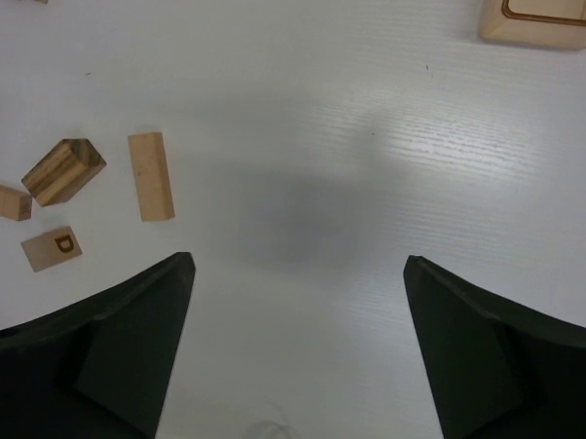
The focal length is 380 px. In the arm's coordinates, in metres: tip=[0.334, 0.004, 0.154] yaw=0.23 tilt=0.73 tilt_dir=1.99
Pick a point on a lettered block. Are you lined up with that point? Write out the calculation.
Lettered block: pixel (56, 246)
Spot straight below the gripper: (332, 208)
Gap right in the image ≈ -0.245 m
Gap up in the image ≈ -0.036 m
Image right, in the arm's axes = (cos(yaw), sin(yaw)) = (cos(0.23), sin(0.23)) = (0.974, 0.228)
Image up, in the arm's axes = (-sin(yaw), cos(yaw)) = (-0.228, 0.974)
Move = gap right × image right + gap up × image up = -0.245 × (0.974, 0.228) + (-0.036) × (-0.228, 0.974) = (-0.230, -0.091) m
Goal = tip + move = (0.334, 0.004) + (-0.230, -0.091) = (0.104, -0.087) m
Distance to move = √((-0.230)² + (-0.091)²) = 0.247 m
Lined up (within 0.02 m)? 0.247 ≥ 0.02, so no
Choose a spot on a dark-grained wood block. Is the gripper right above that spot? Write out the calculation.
Dark-grained wood block: pixel (74, 162)
Spot straight below the gripper: (332, 208)
Gap right in the image ≈ -0.212 m
Gap up in the image ≈ 0.039 m
Image right, in the arm's axes = (cos(yaw), sin(yaw)) = (cos(0.23), sin(0.23)) = (0.974, 0.228)
Image up, in the arm's axes = (-sin(yaw), cos(yaw)) = (-0.228, 0.974)
Move = gap right × image right + gap up × image up = -0.212 × (0.974, 0.228) + 0.039 × (-0.228, 0.974) = (-0.215, -0.010) m
Goal = tip + move = (0.334, 0.004) + (-0.215, -0.010) = (0.119, -0.006) m
Distance to move = √((-0.215)² + (-0.010)²) = 0.215 m
Lined up (within 0.02 m)? 0.215 ≥ 0.02, so no
